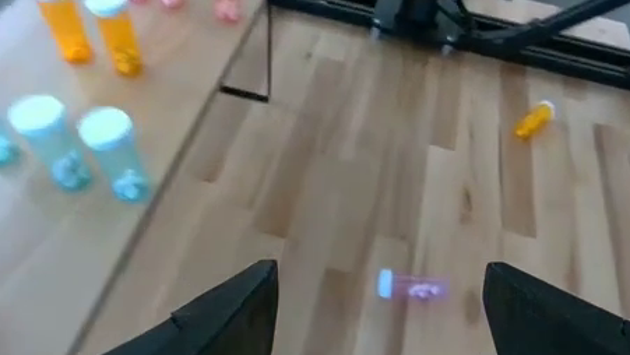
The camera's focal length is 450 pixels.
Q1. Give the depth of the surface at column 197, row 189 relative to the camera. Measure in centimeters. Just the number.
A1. 48.9

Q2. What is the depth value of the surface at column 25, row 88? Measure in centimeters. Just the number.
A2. 35.3

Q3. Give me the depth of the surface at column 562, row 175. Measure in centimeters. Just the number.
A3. 53.6

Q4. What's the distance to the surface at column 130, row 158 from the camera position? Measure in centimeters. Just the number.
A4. 27.5

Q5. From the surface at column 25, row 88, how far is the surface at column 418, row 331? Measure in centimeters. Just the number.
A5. 37.7

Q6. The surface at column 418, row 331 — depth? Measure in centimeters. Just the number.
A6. 40.7

